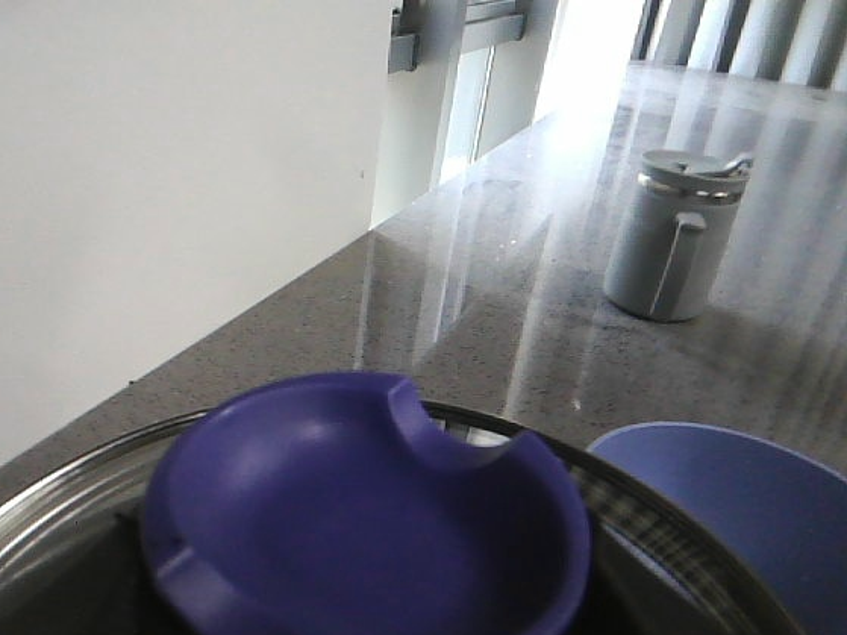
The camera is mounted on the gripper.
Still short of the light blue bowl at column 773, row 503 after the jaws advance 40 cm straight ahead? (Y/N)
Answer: N
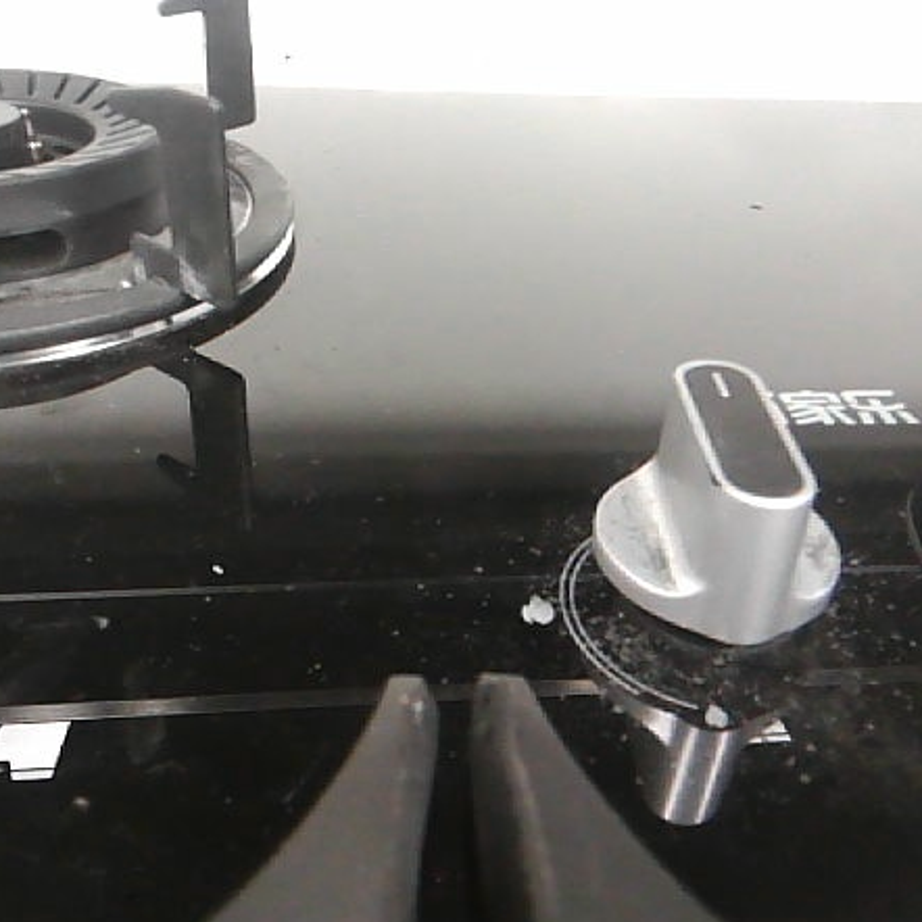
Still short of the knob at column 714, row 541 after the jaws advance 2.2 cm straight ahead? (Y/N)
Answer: Y
